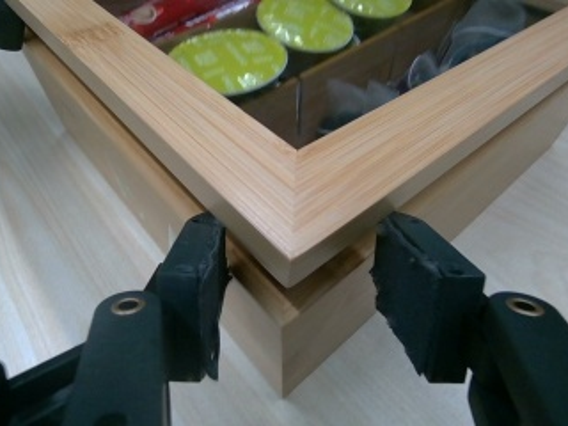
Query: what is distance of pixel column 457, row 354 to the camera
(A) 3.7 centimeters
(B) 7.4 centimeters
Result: (B) 7.4 centimeters
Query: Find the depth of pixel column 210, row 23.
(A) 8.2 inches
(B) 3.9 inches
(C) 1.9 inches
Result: (A) 8.2 inches
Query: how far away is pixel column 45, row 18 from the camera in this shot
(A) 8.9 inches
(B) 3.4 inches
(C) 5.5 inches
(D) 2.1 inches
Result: (C) 5.5 inches
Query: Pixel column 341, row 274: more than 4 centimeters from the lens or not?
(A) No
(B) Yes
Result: (B) Yes
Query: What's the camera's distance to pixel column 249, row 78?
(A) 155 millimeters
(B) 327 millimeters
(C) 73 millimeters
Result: (A) 155 millimeters
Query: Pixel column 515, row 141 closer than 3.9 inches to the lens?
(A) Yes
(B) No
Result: (B) No
